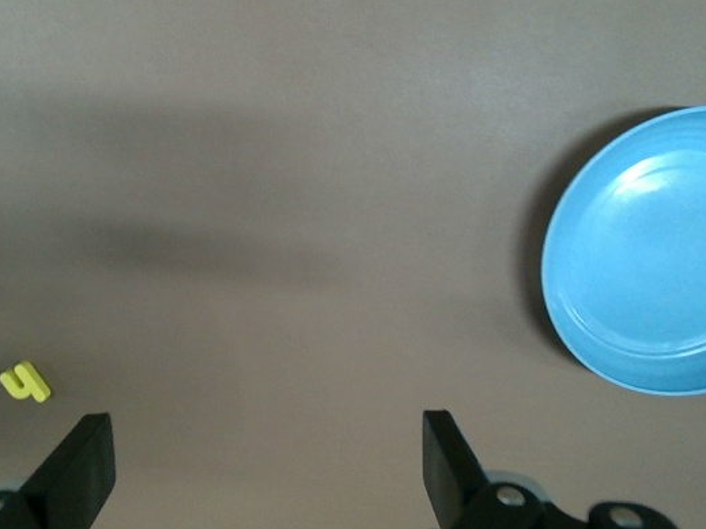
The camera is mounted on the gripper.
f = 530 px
Operator: Before grasping the blue plate seen at (641, 238), does the gripper need to go left? Return a boolean.
Robot: false
Operator: Vertical offset of the blue plate seen at (641, 238) w.r.t. gripper axis, tool frame. Reply in plain English.
Robot: About 2.9 centimetres up.
